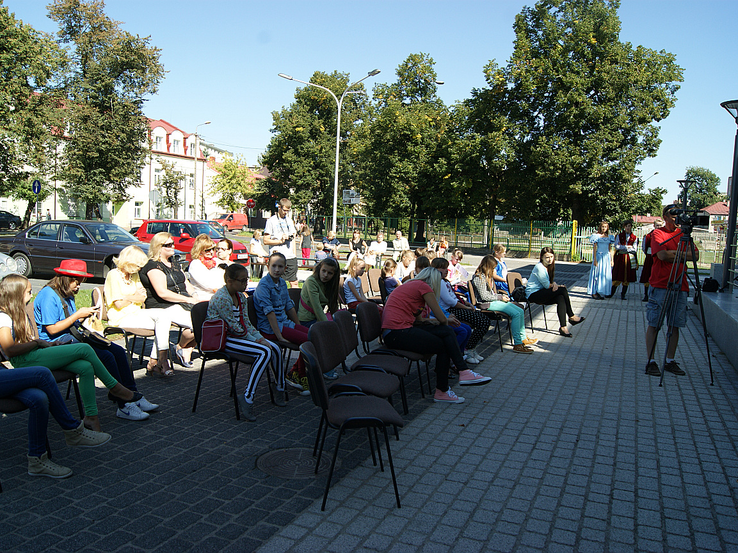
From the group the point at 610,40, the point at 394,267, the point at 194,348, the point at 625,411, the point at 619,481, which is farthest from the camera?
the point at 610,40

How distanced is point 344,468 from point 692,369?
5612 millimetres

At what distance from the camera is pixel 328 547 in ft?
10.4

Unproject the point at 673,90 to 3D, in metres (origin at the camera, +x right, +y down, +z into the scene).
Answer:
(17.41, -10.68, 33.25)

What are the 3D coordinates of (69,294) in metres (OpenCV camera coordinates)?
(-2.67, 0.16, 5.03)

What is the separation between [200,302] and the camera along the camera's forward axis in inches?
233

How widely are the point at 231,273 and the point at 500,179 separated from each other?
3247 centimetres

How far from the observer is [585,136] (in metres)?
31.9

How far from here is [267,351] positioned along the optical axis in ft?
17.7

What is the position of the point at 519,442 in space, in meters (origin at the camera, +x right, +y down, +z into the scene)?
(1.27, 1.41, 4.89)

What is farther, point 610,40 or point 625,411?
point 610,40

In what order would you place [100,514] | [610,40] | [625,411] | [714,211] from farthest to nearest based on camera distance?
[714,211], [610,40], [625,411], [100,514]

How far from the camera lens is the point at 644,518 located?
12.0 ft

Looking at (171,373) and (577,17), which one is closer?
(171,373)

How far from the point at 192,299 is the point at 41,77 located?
93.9 ft

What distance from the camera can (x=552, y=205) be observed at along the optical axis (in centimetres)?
3607

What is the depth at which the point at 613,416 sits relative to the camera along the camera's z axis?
5650mm

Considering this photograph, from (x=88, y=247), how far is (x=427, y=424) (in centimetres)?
1195

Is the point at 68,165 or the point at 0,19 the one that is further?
the point at 68,165

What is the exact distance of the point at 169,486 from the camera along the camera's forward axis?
3799mm

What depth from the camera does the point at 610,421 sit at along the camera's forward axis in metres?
5.49

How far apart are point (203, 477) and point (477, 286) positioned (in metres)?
5.68

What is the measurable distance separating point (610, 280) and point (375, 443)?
1216 cm
